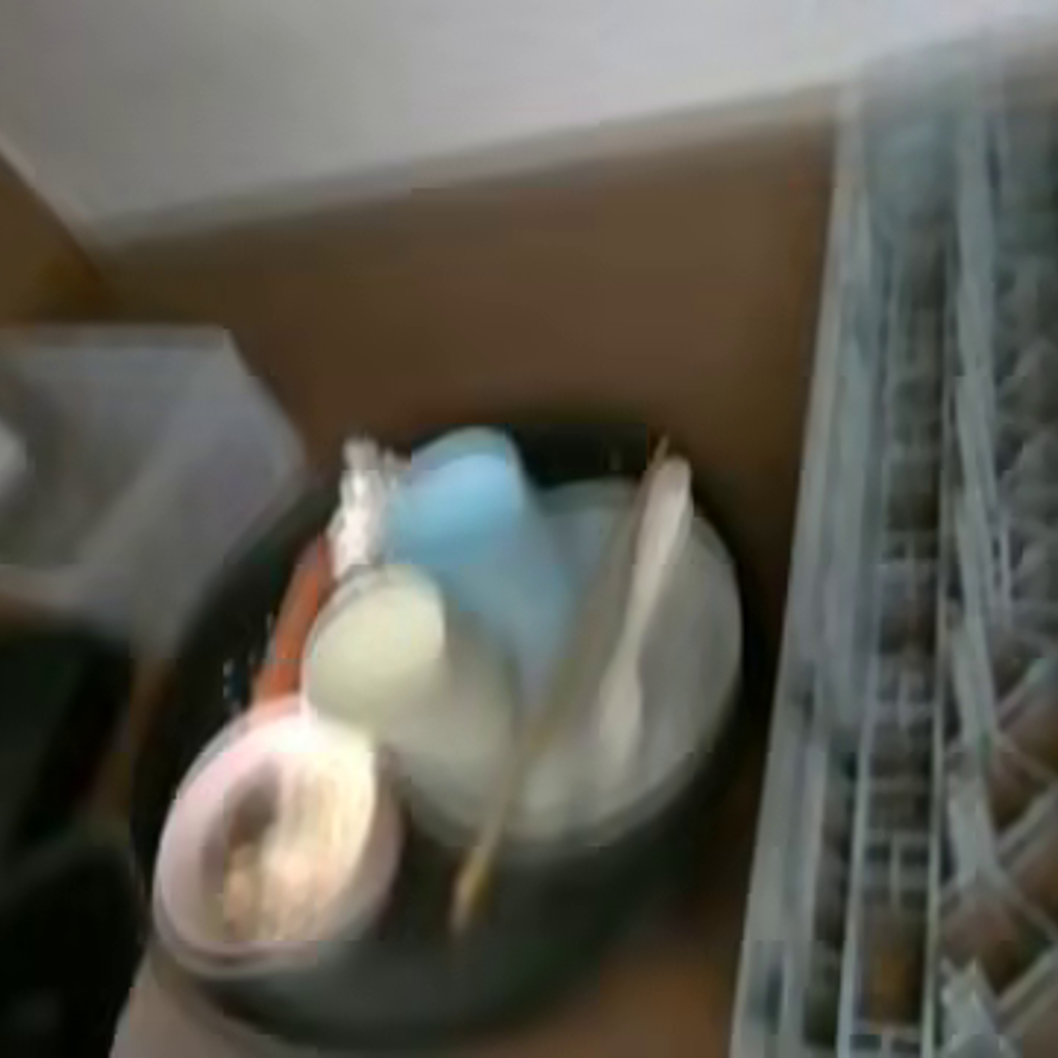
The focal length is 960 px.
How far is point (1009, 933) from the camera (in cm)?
32.9
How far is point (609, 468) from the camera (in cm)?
52.9
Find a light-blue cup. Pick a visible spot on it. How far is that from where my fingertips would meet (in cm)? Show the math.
Where the fingertips would meet: at (588, 875), depth ≈ 9.5 cm
Light-blue cup: at (465, 524), depth ≈ 45.3 cm
Forward = object depth - fingertip depth = 45.3 - 9.5 = 35.8 cm
Right of the fingertips ≈ -5.9 cm
Down from the fingertips ≈ -3.5 cm
Total distance = sqrt(forward^2 + right^2 + down^2) = sqrt(35.8^2 + (-5.9)^2 + (-3.5)^2) = 36.5 cm
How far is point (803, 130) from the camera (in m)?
0.643
